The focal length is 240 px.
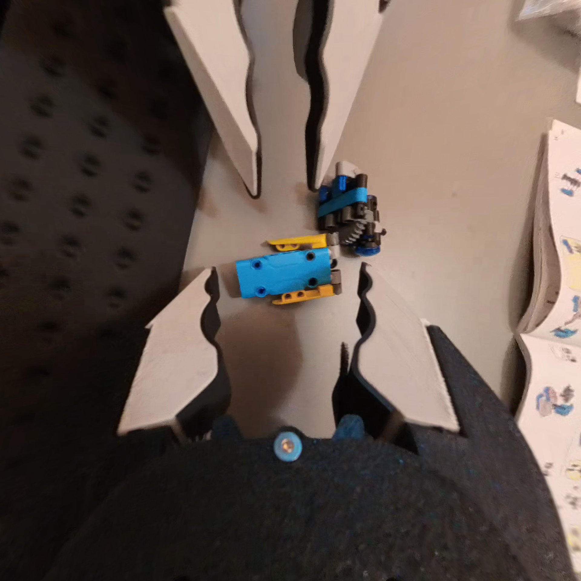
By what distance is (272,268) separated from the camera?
0.144 m

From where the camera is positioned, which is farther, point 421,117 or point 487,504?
point 421,117

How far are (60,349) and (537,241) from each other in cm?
32.9

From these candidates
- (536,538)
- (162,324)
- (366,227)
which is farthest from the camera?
(366,227)

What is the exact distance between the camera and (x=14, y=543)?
0.113m

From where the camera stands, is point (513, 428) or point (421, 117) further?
point (421, 117)

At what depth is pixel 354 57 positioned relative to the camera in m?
0.093

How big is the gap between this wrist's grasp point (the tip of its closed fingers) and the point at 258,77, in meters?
0.132

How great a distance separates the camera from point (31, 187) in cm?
11.7

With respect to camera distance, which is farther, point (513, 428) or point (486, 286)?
point (486, 286)

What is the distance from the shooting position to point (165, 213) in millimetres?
136

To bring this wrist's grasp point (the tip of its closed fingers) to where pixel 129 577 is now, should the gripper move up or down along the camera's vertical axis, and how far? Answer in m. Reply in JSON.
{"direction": "down", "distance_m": 0.058}

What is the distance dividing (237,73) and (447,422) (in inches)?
4.94

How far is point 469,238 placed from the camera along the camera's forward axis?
7.60 inches

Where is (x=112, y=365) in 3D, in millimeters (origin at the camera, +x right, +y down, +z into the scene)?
(-92, 39, 126)

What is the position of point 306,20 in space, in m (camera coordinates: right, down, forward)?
(0.007, -0.116, 0.105)

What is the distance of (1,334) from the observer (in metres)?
0.113

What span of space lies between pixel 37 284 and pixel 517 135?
13.68 inches

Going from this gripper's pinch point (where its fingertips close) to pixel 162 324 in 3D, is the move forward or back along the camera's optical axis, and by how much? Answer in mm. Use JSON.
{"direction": "back", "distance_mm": 62}

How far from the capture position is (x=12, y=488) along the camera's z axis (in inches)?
4.49

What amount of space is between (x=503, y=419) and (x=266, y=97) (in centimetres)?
20.7

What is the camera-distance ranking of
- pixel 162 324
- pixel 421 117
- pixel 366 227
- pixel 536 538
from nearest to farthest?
pixel 536 538 → pixel 162 324 → pixel 366 227 → pixel 421 117

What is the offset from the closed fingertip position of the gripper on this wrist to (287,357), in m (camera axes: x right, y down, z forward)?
(-0.002, 0.061, 0.012)

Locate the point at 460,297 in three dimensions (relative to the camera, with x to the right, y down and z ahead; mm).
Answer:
(133, 5, 190)

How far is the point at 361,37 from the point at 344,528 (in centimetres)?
14.3

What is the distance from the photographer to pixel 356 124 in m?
0.178
